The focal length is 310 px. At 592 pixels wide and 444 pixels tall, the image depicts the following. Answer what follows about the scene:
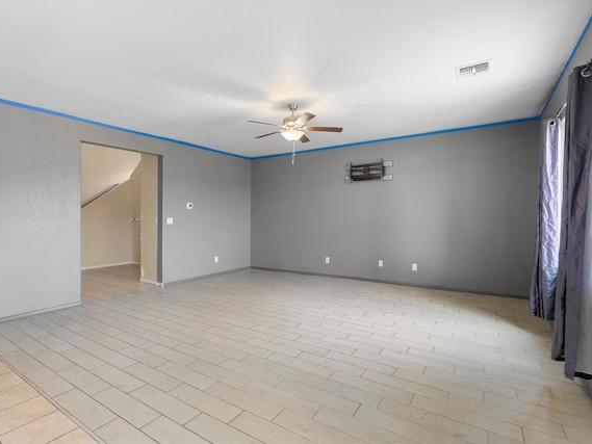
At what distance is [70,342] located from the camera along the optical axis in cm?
300

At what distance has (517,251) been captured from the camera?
15.2 ft

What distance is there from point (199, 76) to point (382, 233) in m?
3.99

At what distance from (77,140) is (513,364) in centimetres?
559

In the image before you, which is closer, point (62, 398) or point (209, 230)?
point (62, 398)

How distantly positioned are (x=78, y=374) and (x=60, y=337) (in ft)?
3.34

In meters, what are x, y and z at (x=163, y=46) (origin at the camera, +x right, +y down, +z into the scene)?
(-1.05, -1.40, 2.47)

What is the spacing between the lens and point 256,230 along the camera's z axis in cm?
723

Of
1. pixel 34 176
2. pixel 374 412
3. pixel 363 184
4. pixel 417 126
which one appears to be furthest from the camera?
pixel 363 184

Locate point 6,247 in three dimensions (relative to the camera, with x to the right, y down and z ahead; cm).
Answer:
(-341, 30, 364)

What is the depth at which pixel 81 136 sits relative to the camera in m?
4.29

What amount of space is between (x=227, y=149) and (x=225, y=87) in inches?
122

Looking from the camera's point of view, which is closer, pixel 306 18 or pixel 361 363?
pixel 306 18

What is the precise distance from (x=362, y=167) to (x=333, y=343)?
366 centimetres

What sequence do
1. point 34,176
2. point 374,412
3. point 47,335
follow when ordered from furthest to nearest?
point 34,176
point 47,335
point 374,412

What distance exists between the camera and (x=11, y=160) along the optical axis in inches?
144

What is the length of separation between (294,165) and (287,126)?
2.95m

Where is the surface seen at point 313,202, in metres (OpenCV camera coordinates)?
(0.36, -0.41, 6.44)

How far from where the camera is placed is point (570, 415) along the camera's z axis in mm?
1961

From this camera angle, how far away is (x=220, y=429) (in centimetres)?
179

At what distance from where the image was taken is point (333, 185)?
20.3ft

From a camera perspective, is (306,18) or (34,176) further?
(34,176)

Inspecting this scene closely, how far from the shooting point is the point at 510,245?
15.4 ft
